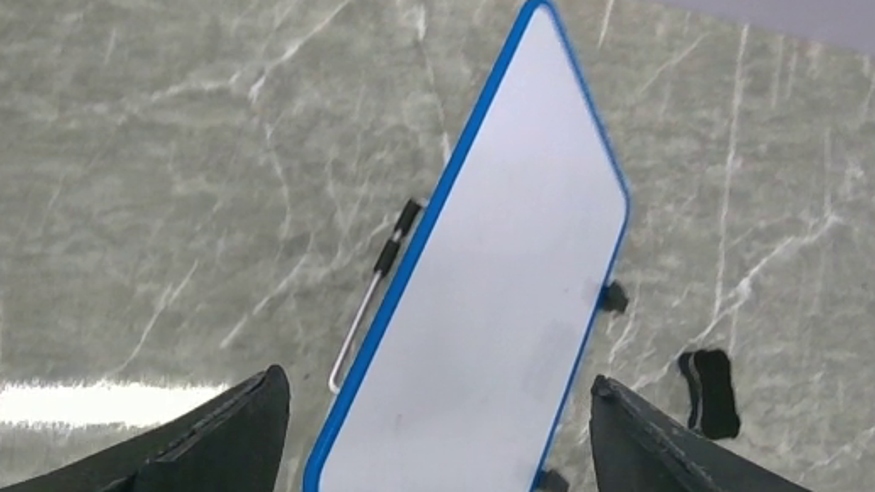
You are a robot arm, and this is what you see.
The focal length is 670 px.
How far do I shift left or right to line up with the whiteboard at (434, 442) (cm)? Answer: 1.0 to the left
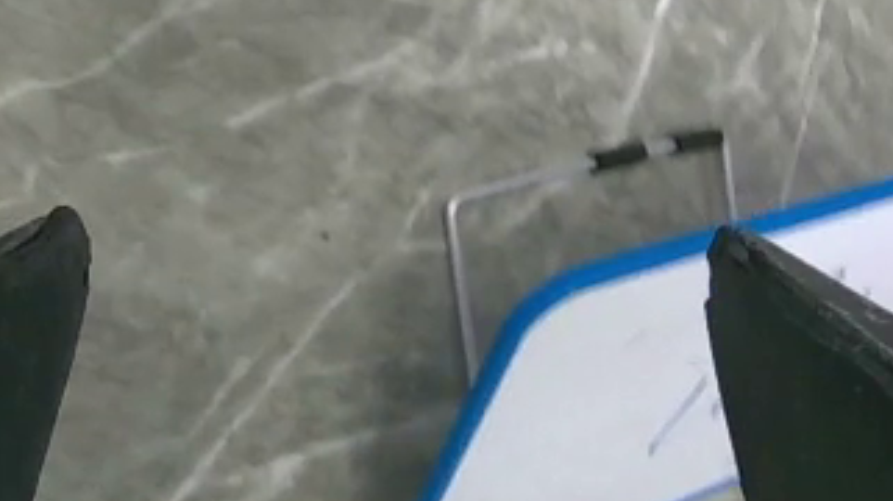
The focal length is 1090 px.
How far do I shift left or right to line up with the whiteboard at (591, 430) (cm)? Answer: 5.6 to the right
